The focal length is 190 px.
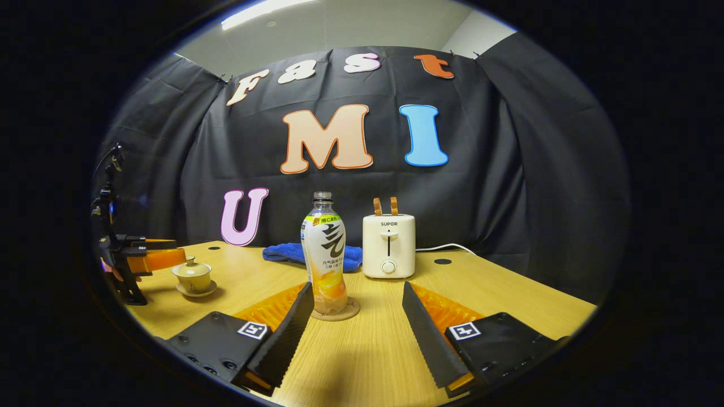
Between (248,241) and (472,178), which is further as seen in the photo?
(248,241)

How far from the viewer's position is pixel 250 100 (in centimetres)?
76.7

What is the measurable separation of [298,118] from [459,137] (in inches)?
28.11

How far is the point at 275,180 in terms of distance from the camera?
740 millimetres

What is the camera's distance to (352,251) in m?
0.57

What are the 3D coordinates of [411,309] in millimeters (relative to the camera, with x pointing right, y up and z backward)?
(37, -87, -114)

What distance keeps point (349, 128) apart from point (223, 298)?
0.76 m

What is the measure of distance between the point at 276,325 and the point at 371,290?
0.32m

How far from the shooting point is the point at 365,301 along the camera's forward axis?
0.31 metres

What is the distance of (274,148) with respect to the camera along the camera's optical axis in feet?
2.42

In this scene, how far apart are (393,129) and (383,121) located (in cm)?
5.5

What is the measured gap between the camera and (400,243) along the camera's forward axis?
0.40 meters

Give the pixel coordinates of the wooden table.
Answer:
(367, 350)

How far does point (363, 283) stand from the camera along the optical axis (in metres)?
0.40

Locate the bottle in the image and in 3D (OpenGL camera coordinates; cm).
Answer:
(325, 254), at (-5.1, -7.2, -23.6)

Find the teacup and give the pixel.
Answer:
(193, 275)

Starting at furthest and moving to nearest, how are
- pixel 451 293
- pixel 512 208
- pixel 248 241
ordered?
pixel 248 241, pixel 512 208, pixel 451 293

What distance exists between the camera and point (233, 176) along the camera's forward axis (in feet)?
2.53

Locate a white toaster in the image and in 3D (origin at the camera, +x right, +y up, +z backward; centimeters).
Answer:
(388, 246), at (5.9, -9.8, -40.0)

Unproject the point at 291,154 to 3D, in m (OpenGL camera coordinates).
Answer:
(-0.314, 0.270, -0.726)

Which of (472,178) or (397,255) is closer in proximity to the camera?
(397,255)

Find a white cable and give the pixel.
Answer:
(456, 245)
